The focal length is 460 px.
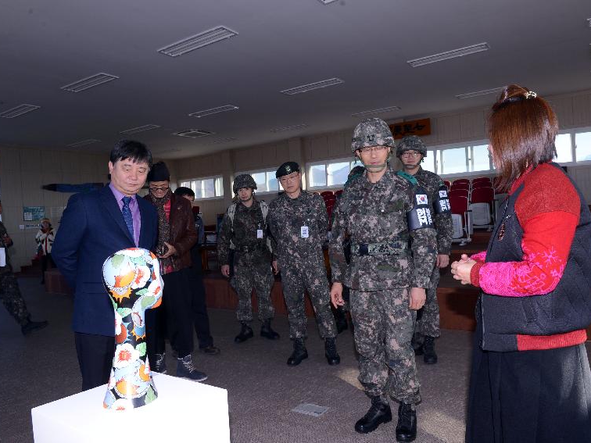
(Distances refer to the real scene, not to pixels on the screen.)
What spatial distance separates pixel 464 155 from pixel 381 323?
1029 centimetres

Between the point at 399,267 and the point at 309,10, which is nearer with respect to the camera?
the point at 399,267

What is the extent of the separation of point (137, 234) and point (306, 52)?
5483mm

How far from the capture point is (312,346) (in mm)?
4122

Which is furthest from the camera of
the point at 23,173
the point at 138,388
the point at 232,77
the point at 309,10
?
the point at 23,173

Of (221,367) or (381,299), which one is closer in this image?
(381,299)

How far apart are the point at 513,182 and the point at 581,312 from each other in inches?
15.2

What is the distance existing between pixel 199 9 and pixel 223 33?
715mm

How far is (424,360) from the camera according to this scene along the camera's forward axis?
3.45 meters

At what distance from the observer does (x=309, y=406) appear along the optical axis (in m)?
2.77

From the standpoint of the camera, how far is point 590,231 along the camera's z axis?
1.18m

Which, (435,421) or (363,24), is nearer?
(435,421)

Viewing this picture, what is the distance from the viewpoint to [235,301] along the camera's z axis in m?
6.20

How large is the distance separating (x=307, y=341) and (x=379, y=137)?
8.35 feet

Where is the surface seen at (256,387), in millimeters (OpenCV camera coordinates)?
(-274, 1156, 3202)

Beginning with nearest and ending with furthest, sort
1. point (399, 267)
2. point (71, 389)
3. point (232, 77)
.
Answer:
point (399, 267), point (71, 389), point (232, 77)

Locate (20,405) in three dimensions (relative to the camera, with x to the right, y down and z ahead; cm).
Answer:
(-185, 124, 314)

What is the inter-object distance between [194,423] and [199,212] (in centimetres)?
1626

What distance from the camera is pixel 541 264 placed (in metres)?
1.10

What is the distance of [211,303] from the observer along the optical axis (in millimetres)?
6451

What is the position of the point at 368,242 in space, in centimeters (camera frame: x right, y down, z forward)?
(38, 11, 235)

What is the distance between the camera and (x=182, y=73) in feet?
23.9

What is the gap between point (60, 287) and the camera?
8.68 m
